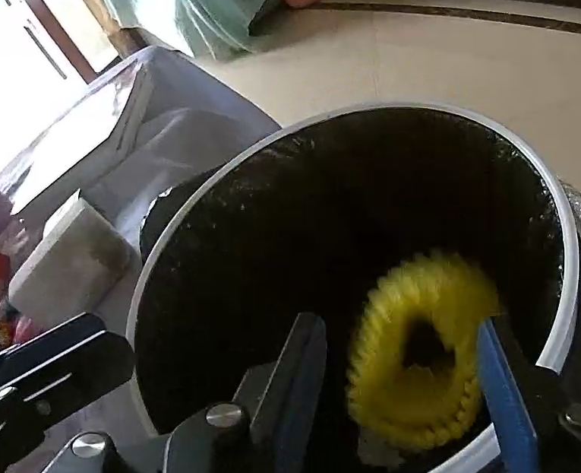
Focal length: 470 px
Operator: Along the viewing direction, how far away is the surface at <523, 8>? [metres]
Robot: 1.040
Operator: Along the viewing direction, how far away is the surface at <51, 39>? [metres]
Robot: 2.134
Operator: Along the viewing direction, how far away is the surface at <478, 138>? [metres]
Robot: 0.195
